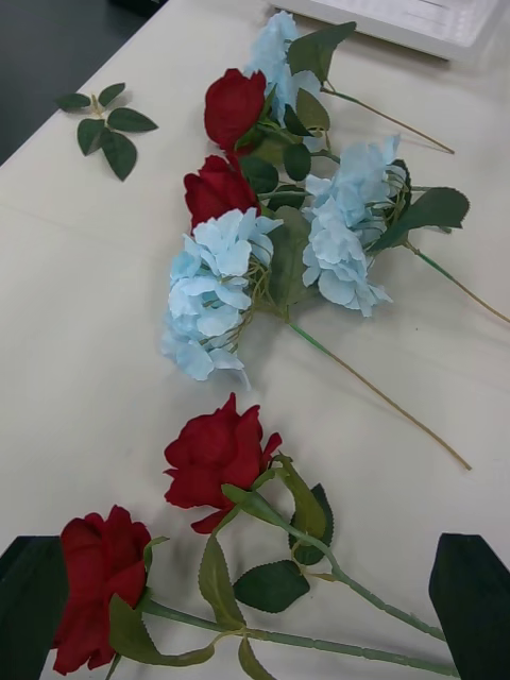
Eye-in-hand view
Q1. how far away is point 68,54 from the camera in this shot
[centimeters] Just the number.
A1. 181.1

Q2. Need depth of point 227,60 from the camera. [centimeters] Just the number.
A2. 58.7

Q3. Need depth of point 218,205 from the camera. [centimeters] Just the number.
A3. 38.3

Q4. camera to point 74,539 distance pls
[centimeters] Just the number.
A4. 24.8

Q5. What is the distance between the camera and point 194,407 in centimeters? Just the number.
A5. 35.1

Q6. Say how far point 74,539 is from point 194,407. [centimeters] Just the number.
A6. 13.4

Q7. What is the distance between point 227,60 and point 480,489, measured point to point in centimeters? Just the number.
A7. 61.9

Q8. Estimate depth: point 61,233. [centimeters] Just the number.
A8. 42.0

